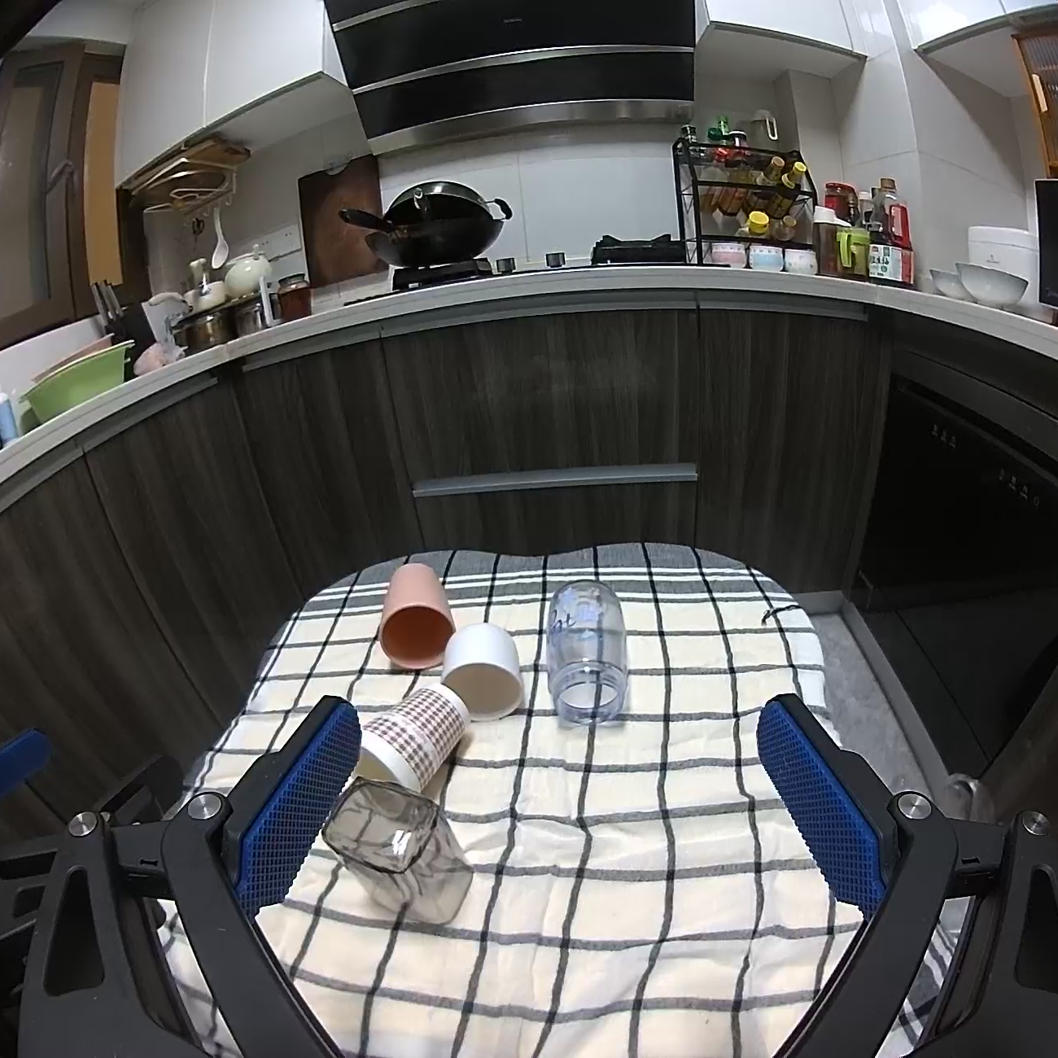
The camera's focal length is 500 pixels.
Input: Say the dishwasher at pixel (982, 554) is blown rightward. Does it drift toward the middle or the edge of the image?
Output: The edge.
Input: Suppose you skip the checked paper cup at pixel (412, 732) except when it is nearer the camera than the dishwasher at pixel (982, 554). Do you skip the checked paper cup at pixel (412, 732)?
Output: No.
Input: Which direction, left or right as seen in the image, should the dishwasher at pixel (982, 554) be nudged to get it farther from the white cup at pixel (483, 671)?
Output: Right.
